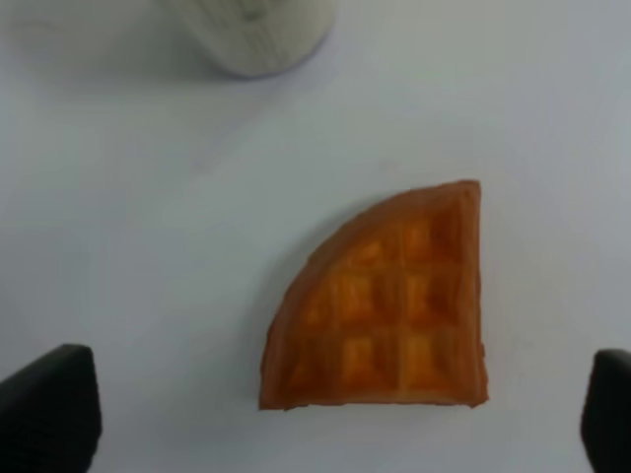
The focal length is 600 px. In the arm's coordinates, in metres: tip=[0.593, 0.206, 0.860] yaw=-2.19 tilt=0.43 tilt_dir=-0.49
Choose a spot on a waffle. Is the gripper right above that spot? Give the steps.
Waffle: at (376, 324)
Spot straight below the gripper: (344, 332)
Offset right in the picture ≈ 0.010 m
Offset up in the picture ≈ 0.003 m
Picture right, in the arm's axes = (cos(yaw), sin(yaw)) = (cos(-2.19), sin(-2.19)) = (-0.580, -0.814)
Picture up, in the arm's axes = (-sin(yaw), cos(yaw)) = (0.814, -0.580)
Move = offset right × picture right + offset up × picture up = 0.010 × (-0.580, -0.814) + 0.003 × (0.814, -0.580) = (-0.003, -0.010) m
Goal = tip + move = (0.593, 0.206) + (-0.003, -0.010) = (0.590, 0.196) m
Length of the move = √((-0.003)² + (-0.010)²) = 0.010 m
Lined up (within 0.02 m)? 0.010 < 0.02, so yes
